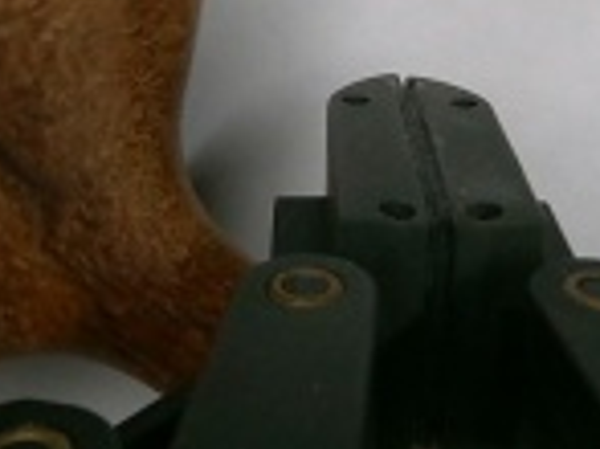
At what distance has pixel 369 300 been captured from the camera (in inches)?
2.82

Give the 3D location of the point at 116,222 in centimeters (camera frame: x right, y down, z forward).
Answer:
(-1.7, 0.0, 8.2)

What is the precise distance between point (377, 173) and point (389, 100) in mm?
17

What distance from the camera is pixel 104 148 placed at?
0.265ft

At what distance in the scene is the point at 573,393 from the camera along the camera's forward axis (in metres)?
0.07

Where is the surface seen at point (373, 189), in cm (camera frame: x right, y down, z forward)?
(0.7, -0.3, 8.4)

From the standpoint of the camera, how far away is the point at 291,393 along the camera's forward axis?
62 millimetres

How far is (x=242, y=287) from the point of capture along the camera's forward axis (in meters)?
0.07

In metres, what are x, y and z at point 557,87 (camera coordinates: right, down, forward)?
(0.037, -0.020, 0.125)

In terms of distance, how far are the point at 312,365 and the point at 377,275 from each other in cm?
1.8

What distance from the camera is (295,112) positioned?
123mm

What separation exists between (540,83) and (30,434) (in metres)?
0.09

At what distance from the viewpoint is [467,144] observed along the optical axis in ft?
0.30

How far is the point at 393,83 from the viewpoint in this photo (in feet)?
0.37

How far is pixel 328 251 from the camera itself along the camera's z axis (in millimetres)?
85

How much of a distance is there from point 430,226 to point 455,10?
54 millimetres
